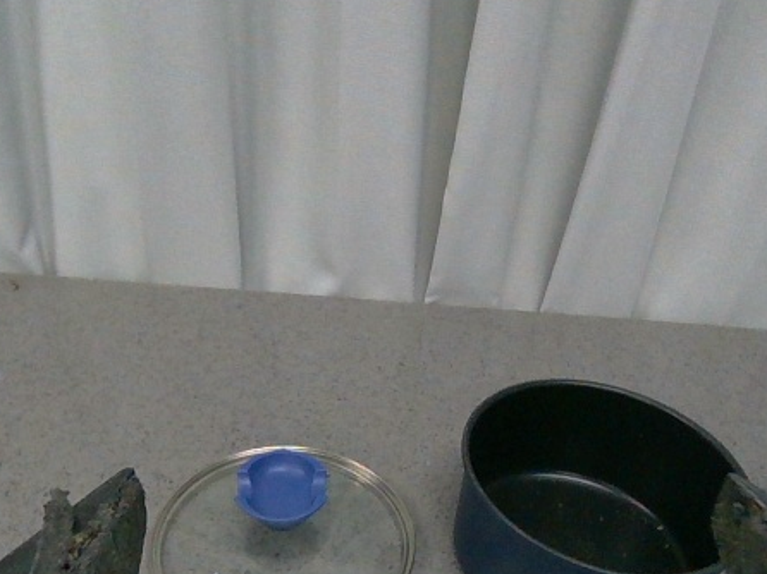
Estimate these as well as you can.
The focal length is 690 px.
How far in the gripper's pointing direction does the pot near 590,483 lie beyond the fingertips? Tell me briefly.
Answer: The pot near 590,483: 12.4 inches.
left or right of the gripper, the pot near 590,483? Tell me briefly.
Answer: Confirmed: right.
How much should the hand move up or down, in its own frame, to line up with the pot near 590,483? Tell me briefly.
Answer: It's 10.1 inches down.
